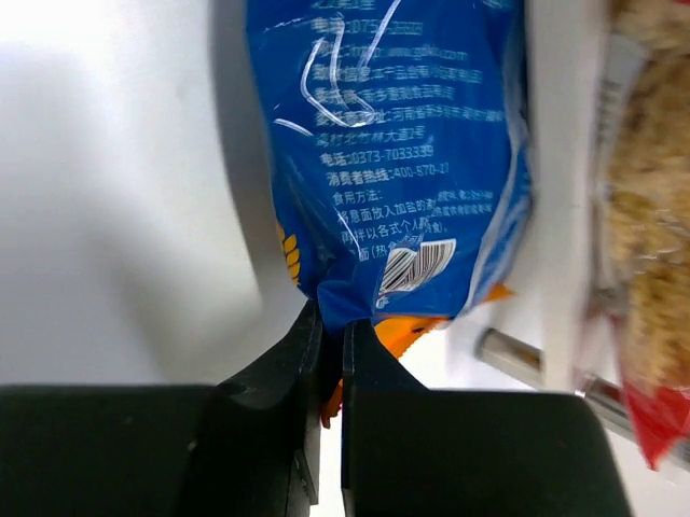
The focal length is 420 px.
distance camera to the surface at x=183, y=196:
5.0in
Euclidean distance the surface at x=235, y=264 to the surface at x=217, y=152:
1.5in
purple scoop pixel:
no purple scoop in view
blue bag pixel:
x=399, y=162
